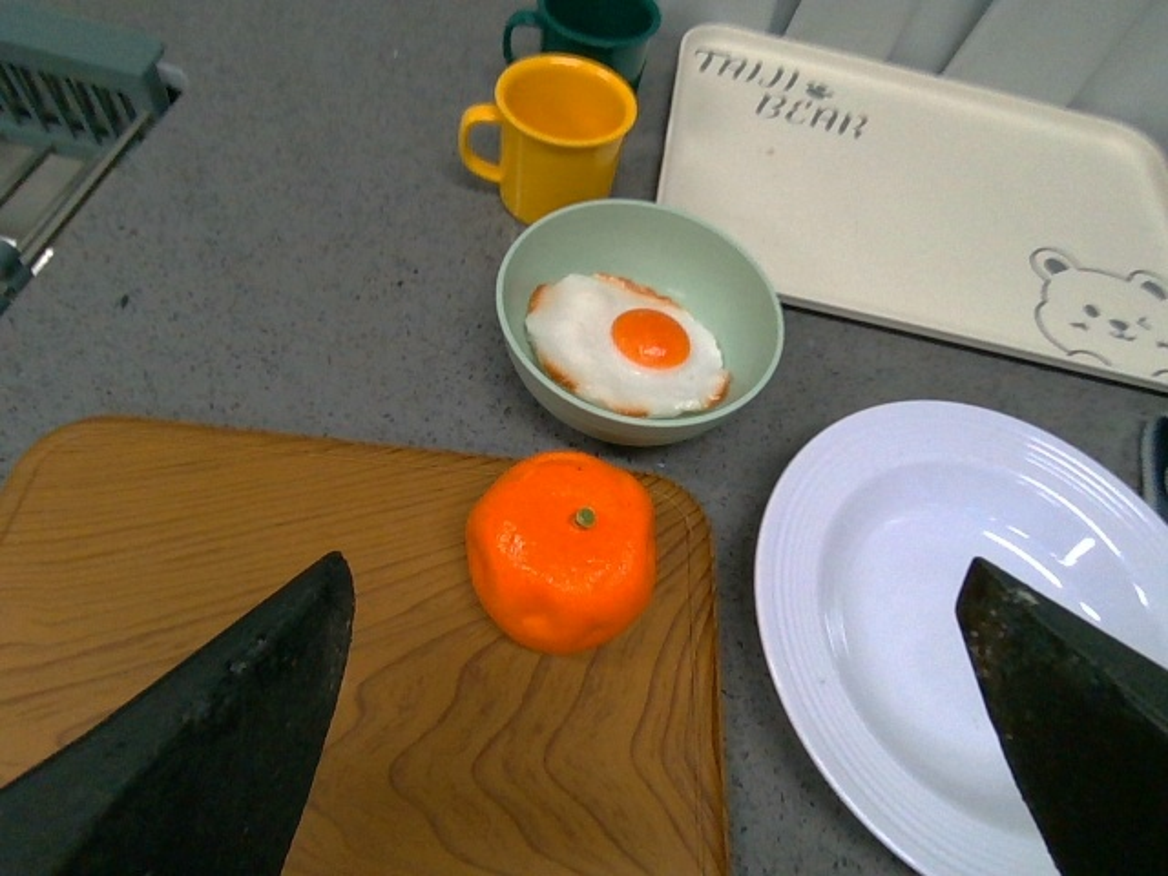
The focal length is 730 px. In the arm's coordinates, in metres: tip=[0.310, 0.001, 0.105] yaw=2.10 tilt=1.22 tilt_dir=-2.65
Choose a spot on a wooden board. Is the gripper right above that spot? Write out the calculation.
Wooden board: at (484, 756)
Where the gripper would land: (536, 860)
Gap right in the image ≈ -0.021 m
Gap up in the image ≈ 0.033 m
Image right, in the arm's axes = (cos(yaw), sin(yaw)) = (cos(2.10), sin(2.10)) = (-0.505, 0.863)
Image up, in the arm's axes = (-sin(yaw), cos(yaw)) = (-0.863, -0.505)
Move = gap right × image right + gap up × image up = -0.021 × (-0.505, 0.863) + 0.033 × (-0.863, -0.505) = (-0.018, -0.035) m
Goal = tip + move = (0.310, 0.001) + (-0.018, -0.035) = (0.292, -0.034) m
Length of the move = √((-0.018)² + (-0.035)²) = 0.039 m
Lined up (within 0.02 m)? 0.039 ≥ 0.02, so no
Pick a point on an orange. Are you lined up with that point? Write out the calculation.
Orange: at (561, 548)
Where the gripper would land: (536, 860)
Gap right in the image ≈ -0.001 m
Gap up in the image ≈ 0.084 m
Image right, in the arm's axes = (cos(yaw), sin(yaw)) = (cos(2.10), sin(2.10)) = (-0.505, 0.863)
Image up, in the arm's axes = (-sin(yaw), cos(yaw)) = (-0.863, -0.505)
Move = gap right × image right + gap up × image up = -0.001 × (-0.505, 0.863) + 0.084 × (-0.863, -0.505) = (-0.072, -0.043) m
Goal = tip + move = (0.310, 0.001) + (-0.072, -0.043) = (0.238, -0.042) m
Length of the move = √((-0.072)² + (-0.043)²) = 0.084 m
Lined up (within 0.02 m)? 0.084 ≥ 0.02, so no
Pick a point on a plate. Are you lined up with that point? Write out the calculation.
Plate: at (906, 491)
Where the gripper would land: (536, 860)
Gap right in the image ≈ 0.170 m
Gap up in the image ≈ 0.159 m
Image right, in the arm's axes = (cos(yaw), sin(yaw)) = (cos(2.10), sin(2.10)) = (-0.505, 0.863)
Image up, in the arm's axes = (-sin(yaw), cos(yaw)) = (-0.863, -0.505)
Move = gap right × image right + gap up × image up = 0.170 × (-0.505, 0.863) + 0.159 × (-0.863, -0.505) = (-0.223, 0.066) m
Goal = tip + move = (0.310, 0.001) + (-0.223, 0.066) = (0.087, 0.067) m
Length of the move = √((-0.223)² + 0.066²) = 0.233 m
Lined up (within 0.02 m)? 0.233 ≥ 0.02, so no
